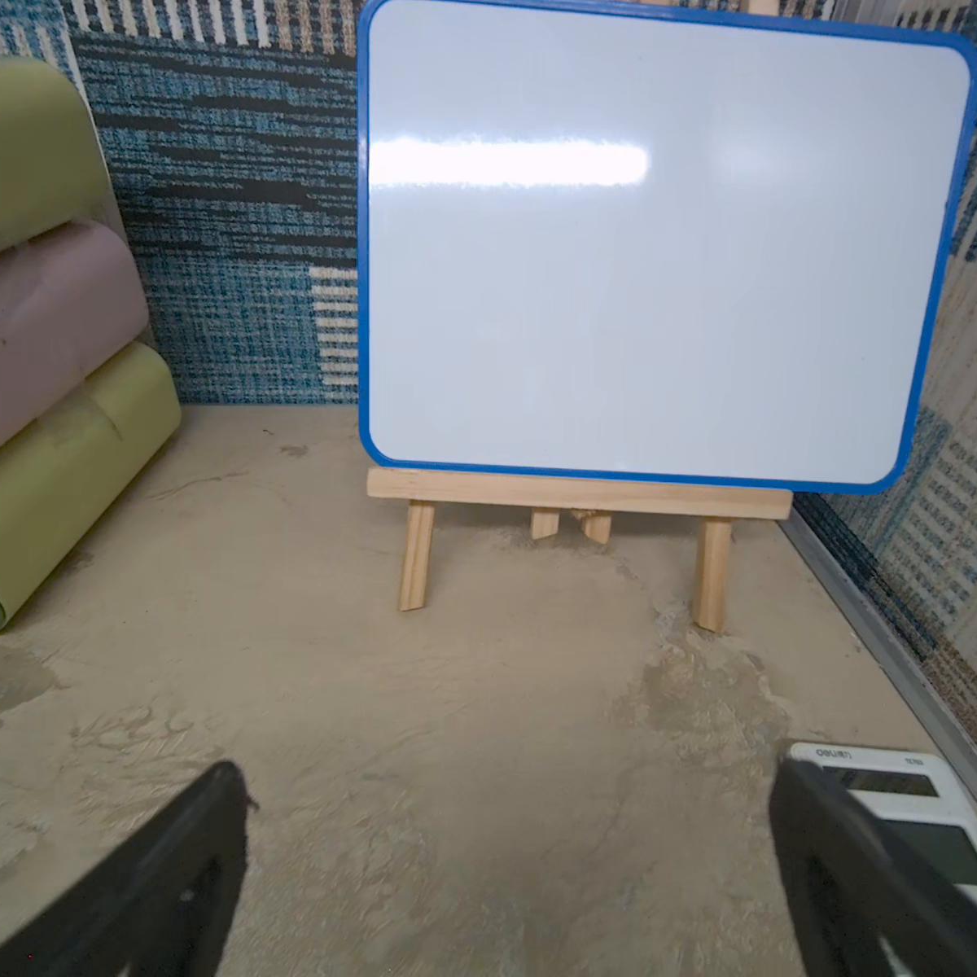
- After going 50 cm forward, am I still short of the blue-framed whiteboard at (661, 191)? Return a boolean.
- false
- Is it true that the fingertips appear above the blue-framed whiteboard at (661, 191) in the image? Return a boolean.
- false
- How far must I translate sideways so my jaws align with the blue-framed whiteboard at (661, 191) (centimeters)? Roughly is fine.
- 7 cm right
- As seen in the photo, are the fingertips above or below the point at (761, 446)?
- below
